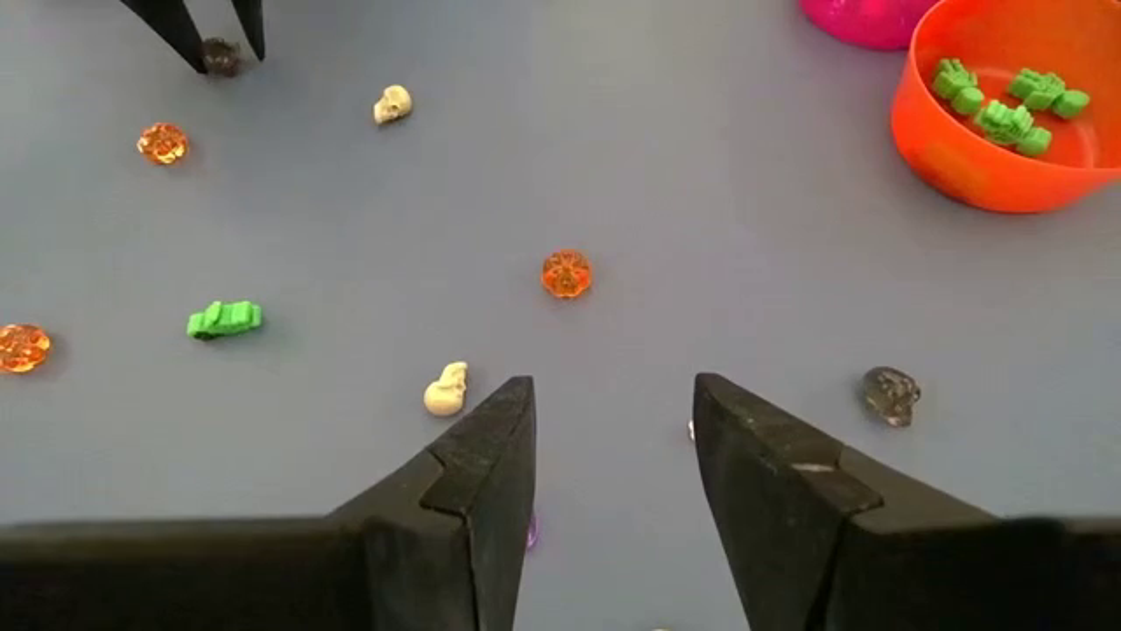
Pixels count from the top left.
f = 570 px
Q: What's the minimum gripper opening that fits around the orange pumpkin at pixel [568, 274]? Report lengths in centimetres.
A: 2.3 centimetres
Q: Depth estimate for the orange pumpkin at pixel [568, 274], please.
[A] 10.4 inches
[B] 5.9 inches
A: A
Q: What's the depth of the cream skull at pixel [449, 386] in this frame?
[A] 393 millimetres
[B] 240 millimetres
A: B
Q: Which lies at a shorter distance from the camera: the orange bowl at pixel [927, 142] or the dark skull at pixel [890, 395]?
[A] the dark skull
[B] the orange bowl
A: A
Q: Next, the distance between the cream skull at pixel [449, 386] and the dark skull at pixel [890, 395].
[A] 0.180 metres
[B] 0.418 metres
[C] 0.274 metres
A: A
